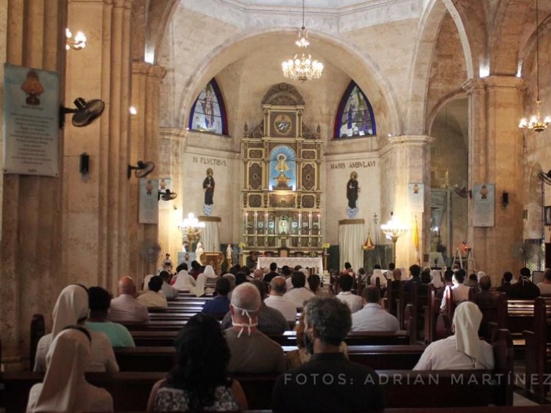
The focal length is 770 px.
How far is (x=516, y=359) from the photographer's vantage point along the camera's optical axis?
10.2 m

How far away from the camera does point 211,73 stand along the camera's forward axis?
2899 centimetres

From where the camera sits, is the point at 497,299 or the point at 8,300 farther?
the point at 497,299

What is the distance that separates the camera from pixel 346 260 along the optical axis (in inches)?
1289

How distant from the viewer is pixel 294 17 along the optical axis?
94.5 ft

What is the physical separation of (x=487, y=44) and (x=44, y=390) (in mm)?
17331

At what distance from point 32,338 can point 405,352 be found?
2.81 meters

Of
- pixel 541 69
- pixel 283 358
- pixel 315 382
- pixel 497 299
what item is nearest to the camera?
pixel 315 382

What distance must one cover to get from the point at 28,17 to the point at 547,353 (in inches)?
251

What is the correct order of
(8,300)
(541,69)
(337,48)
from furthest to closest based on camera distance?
(337,48) > (541,69) > (8,300)

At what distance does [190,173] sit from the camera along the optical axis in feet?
103

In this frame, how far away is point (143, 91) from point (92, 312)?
45.4 feet

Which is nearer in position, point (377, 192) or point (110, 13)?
point (110, 13)

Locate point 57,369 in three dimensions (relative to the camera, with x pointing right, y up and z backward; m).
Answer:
(-1.01, -0.76, -3.62)

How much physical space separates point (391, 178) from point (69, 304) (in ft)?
82.0

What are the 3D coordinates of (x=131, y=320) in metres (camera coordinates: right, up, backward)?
(-1.47, -1.17, -7.94)

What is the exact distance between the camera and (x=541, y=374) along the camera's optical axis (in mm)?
7467

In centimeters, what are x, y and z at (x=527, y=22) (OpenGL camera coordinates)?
(665, 487, -2012)

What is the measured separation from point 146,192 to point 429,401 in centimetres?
1233

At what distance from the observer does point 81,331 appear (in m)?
3.75

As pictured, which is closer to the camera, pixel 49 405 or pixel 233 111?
pixel 49 405

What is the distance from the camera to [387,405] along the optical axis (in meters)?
4.95

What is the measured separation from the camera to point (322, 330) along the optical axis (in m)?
3.54
